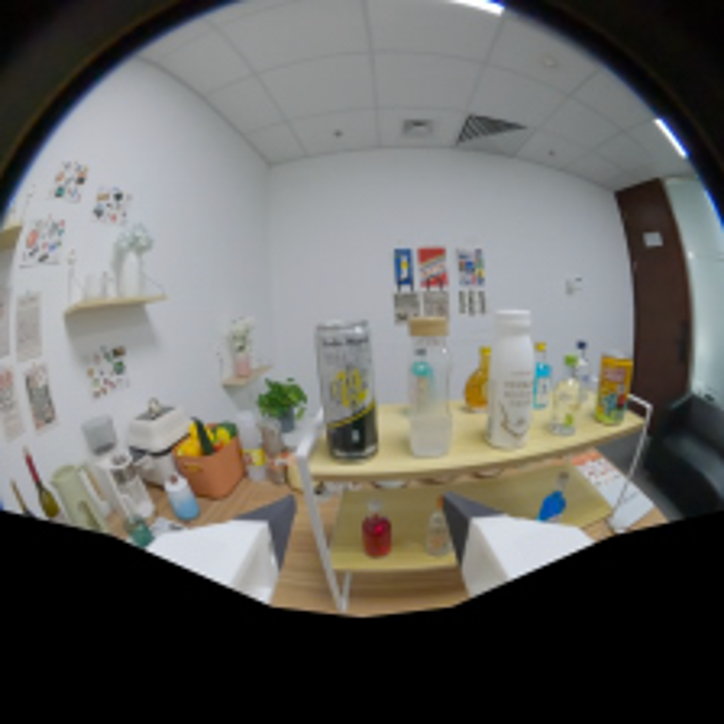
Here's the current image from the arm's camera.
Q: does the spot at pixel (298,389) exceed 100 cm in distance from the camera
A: Yes
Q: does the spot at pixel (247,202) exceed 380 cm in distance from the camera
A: No
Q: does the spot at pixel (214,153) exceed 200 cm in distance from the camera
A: No
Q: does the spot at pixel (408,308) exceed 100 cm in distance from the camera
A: Yes
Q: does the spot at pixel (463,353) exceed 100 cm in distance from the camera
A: Yes
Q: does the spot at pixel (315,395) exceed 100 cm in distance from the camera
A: Yes
